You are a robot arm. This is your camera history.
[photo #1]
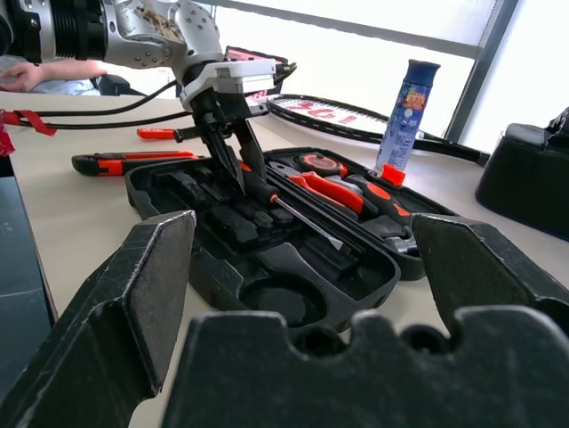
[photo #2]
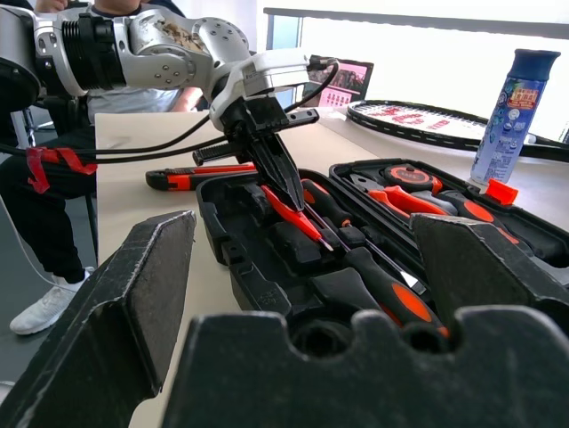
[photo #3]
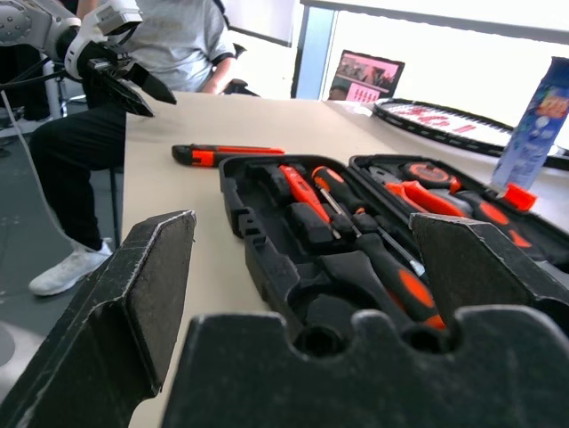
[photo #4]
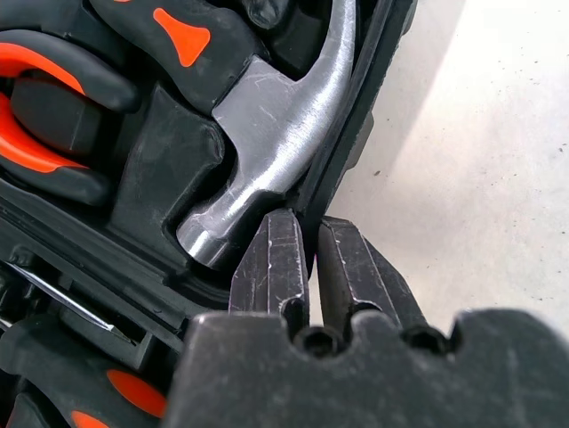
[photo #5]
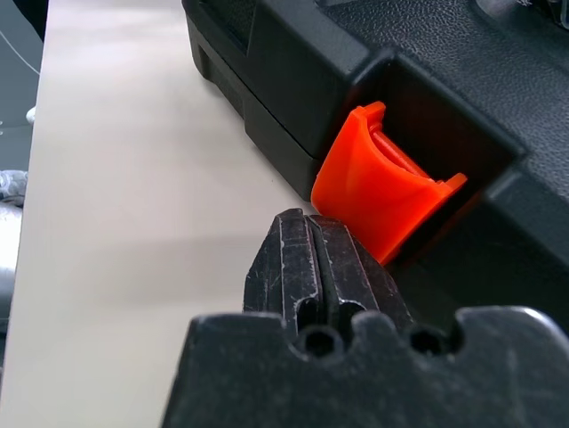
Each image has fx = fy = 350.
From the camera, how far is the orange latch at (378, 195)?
76 millimeters or so.
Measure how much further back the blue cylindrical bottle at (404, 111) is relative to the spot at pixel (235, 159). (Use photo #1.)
By about 145 millimeters.
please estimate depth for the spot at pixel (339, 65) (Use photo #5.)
It's 74 millimeters away.
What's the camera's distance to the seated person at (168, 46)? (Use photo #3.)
Around 1121 millimeters.
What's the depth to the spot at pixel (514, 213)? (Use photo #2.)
Close to 325 millimeters.
